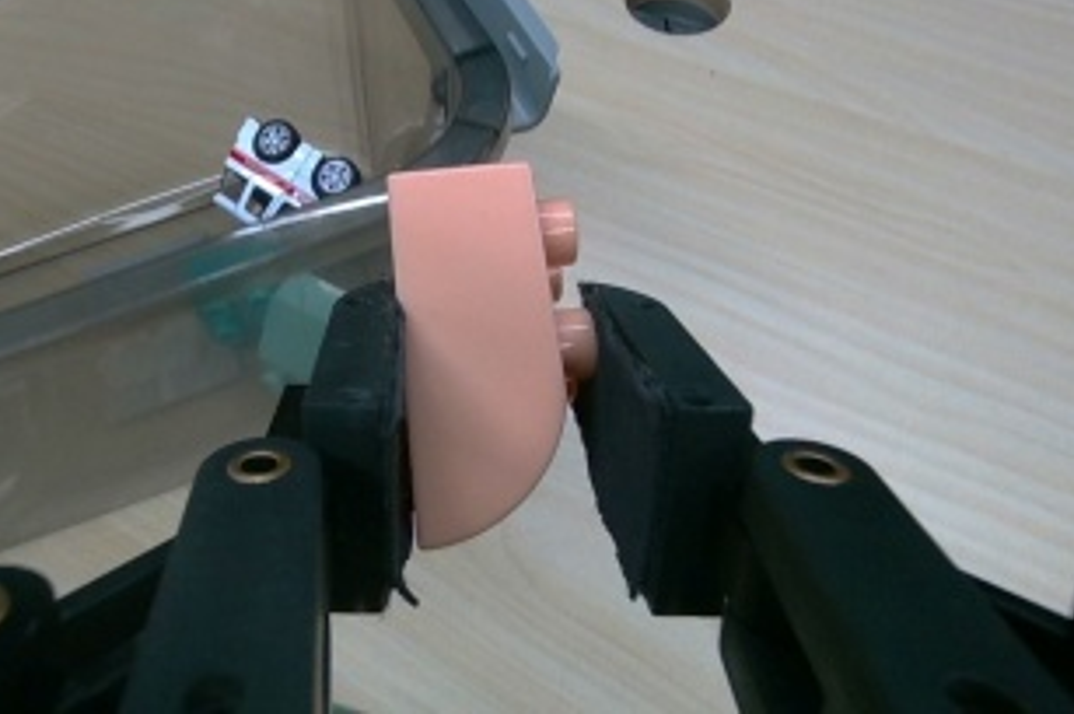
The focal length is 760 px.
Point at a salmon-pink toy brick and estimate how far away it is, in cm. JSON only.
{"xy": [481, 344], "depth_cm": 9.1}
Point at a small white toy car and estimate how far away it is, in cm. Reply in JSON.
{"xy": [281, 169], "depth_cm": 26.9}
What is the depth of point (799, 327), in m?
0.272
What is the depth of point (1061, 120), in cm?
31.2
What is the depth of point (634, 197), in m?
0.307
